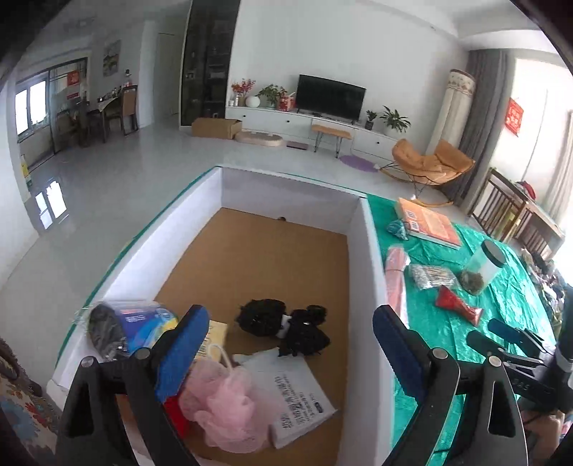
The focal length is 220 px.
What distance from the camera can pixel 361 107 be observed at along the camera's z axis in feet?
7.63

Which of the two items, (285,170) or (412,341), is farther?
(285,170)

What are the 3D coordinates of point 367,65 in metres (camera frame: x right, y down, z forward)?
(0.978, -2.275, 1.957)

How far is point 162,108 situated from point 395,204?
4.53 m

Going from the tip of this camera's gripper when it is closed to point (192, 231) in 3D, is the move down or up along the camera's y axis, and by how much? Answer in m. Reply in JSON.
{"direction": "up", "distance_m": 0.062}

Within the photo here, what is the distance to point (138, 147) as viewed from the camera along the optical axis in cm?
219.1

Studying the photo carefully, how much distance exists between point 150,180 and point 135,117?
8.151 feet

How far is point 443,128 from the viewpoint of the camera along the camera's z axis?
79.14 inches

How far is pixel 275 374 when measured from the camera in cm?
20.7

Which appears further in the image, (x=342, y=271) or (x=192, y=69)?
(x=192, y=69)

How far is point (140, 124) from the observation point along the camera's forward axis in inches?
112.44

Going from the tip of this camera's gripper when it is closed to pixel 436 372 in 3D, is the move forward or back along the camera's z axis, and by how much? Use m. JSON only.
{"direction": "back", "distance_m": 0.074}

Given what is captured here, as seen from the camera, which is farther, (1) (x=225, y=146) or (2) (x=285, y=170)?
(1) (x=225, y=146)

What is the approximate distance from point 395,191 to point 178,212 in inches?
88.11

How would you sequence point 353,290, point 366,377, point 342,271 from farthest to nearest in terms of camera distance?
point 342,271 → point 353,290 → point 366,377

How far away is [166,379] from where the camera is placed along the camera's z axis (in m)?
0.06

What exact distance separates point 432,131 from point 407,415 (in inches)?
128.84

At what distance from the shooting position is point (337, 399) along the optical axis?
213 mm

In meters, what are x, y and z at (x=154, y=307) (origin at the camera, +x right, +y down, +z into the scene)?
(-0.156, 0.070, 0.213)

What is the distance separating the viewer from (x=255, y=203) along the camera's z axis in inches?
17.94

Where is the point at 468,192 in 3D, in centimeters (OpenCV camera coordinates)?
(220.4, -66.3, 201.1)

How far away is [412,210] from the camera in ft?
1.81

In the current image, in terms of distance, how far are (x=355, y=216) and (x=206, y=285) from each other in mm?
294

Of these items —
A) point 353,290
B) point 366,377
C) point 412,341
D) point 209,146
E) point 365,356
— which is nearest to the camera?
point 412,341

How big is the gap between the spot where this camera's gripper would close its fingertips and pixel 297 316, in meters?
0.11

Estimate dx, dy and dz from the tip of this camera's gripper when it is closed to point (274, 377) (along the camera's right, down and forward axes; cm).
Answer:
(-1.6, 10.5, 7.4)

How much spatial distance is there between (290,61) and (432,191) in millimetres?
2466
